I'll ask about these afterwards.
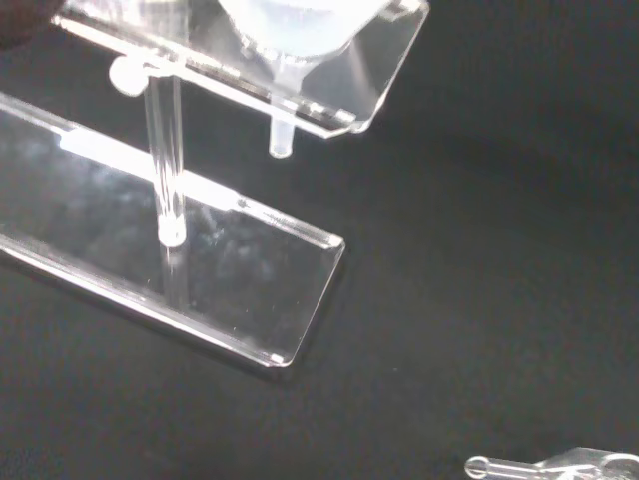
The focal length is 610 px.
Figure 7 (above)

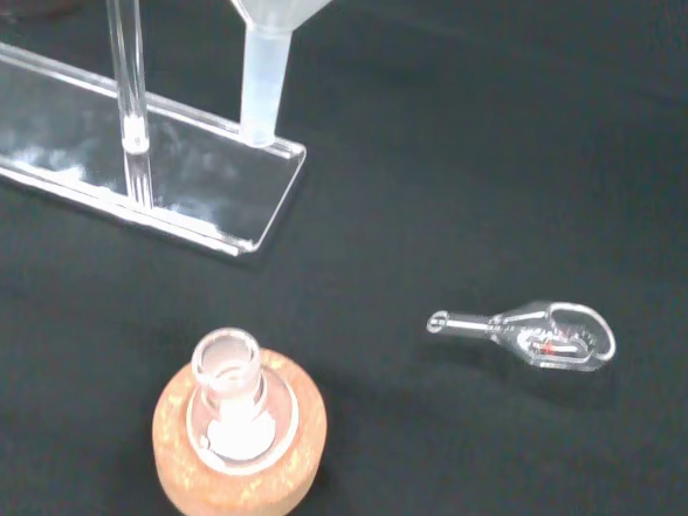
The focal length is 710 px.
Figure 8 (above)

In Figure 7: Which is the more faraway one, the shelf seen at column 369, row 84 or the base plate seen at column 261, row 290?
base plate
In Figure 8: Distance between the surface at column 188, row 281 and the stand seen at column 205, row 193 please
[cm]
6.6
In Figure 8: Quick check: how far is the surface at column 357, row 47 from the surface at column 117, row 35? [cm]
22.6
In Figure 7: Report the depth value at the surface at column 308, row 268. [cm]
38.3
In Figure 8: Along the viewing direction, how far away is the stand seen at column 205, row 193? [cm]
44.4
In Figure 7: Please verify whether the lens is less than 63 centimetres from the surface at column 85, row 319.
Yes
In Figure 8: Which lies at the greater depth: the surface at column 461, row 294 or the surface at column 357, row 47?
surface at column 357, row 47
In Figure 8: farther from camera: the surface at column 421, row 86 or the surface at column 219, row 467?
surface at column 421, row 86
